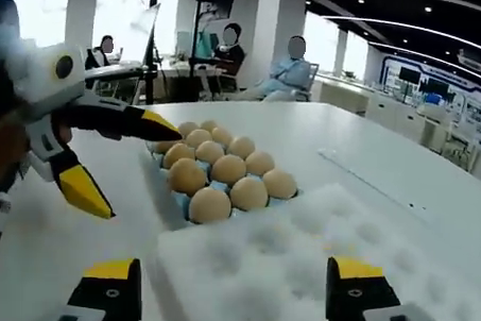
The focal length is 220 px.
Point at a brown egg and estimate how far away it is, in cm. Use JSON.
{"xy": [248, 192], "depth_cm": 22.8}
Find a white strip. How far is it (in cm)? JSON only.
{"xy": [355, 19], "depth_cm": 470.4}
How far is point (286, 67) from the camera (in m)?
2.164
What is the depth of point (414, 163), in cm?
48.7
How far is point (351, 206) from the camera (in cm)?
24.0
